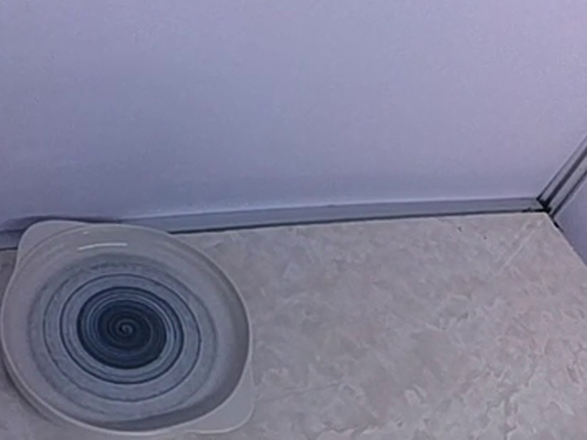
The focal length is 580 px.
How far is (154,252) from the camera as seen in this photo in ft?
1.522

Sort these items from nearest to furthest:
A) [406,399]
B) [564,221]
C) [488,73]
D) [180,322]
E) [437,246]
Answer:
[180,322] → [406,399] → [488,73] → [437,246] → [564,221]

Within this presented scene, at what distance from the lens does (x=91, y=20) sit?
37.2cm

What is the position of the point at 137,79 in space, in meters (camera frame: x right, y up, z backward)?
(-0.117, 0.108, -0.425)

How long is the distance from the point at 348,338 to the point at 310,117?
0.202 m

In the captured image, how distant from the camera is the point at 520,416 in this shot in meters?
0.490

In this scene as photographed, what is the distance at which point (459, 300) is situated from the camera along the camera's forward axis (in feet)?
1.895

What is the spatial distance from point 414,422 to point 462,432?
47 millimetres

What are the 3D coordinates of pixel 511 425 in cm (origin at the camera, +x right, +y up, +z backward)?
(19.9, -18.3, -47.8)

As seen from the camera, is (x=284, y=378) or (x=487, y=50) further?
(x=487, y=50)

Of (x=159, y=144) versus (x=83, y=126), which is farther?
(x=159, y=144)

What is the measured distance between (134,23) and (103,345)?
0.229 m

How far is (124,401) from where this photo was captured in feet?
1.208

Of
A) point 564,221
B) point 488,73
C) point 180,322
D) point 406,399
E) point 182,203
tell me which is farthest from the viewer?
point 564,221

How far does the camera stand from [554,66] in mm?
618

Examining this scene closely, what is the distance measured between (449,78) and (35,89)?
0.388 metres

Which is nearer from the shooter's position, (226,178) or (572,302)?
(226,178)

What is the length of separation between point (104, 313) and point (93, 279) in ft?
0.107

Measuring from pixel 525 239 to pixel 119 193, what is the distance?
19.76 inches

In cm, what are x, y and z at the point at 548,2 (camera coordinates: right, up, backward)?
(25.8, 22.9, -53.5)

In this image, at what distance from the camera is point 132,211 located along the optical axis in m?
0.521

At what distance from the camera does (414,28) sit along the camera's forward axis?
500mm

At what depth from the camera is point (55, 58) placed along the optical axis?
14.90 inches
